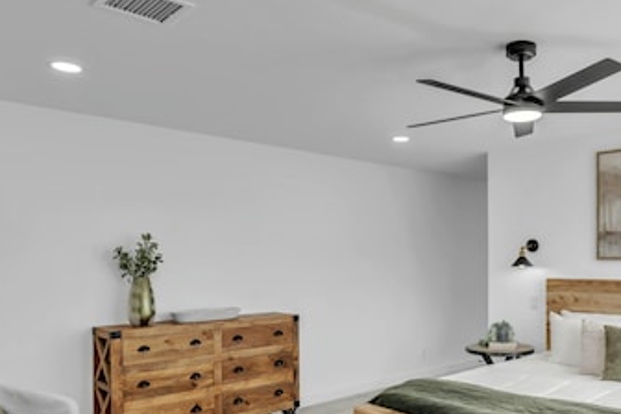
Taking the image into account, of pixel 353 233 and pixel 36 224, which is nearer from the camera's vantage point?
pixel 36 224

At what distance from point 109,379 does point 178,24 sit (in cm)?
259

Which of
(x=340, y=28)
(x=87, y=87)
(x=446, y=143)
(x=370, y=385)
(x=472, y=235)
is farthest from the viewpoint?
(x=472, y=235)

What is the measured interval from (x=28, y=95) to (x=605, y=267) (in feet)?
14.6

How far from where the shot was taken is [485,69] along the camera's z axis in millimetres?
3045

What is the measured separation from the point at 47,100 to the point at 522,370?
3788 millimetres

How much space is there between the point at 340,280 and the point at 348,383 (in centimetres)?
110

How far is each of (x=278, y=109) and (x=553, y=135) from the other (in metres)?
2.35

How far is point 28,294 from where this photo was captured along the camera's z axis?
14.1 feet

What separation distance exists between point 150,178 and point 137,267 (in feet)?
2.44

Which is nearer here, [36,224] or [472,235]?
[36,224]

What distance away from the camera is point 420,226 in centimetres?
655

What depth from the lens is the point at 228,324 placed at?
15.2 feet

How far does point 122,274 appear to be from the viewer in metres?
4.68

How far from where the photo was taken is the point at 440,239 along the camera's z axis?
6724mm

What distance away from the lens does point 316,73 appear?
3322 millimetres

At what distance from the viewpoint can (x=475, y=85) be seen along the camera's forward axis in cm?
333

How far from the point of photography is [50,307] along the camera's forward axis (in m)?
4.38

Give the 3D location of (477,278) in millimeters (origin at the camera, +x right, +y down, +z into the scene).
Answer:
(2189, 930, 6993)

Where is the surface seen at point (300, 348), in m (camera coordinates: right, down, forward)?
(-0.08, 1.40, 5.51)

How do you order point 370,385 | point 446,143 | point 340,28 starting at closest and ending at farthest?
point 340,28
point 446,143
point 370,385

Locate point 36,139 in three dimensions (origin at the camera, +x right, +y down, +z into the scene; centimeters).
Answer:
(-187, -45, 444)
